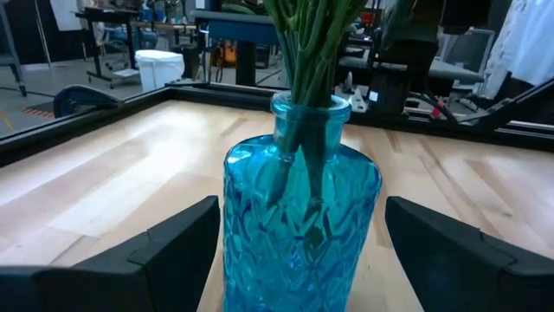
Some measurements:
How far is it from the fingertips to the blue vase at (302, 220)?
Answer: roughly 0.013 meters
